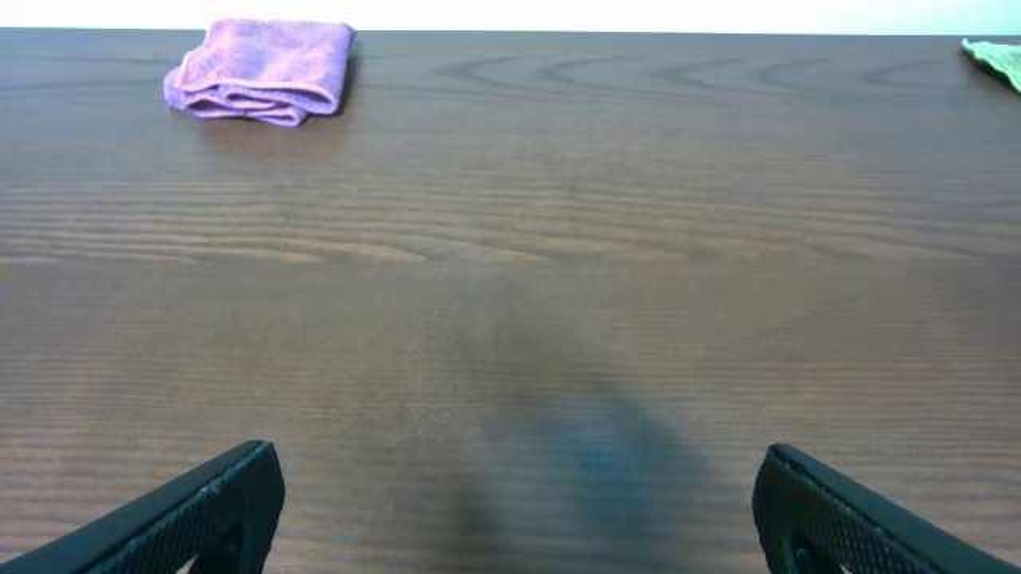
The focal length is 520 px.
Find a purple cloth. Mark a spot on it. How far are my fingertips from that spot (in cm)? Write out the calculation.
Where the fingertips would meet: pixel (510, 471), depth: about 9.5 cm
Purple cloth: pixel (260, 72), depth: about 40.3 cm
Forward = object depth - fingertip depth = 40.3 - 9.5 = 30.8 cm
Right of the fingertips: about -19.9 cm
Down from the fingertips: about -20.3 cm
Straight-line distance = sqrt(forward^2 + right^2 + down^2) = sqrt(30.8^2 + (-19.9)^2 + (-20.3)^2) = 41.9 cm
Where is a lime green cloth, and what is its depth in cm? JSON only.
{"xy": [997, 55], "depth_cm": 49.8}
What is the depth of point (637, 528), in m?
0.21
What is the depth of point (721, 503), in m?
0.22
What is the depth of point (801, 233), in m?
0.33
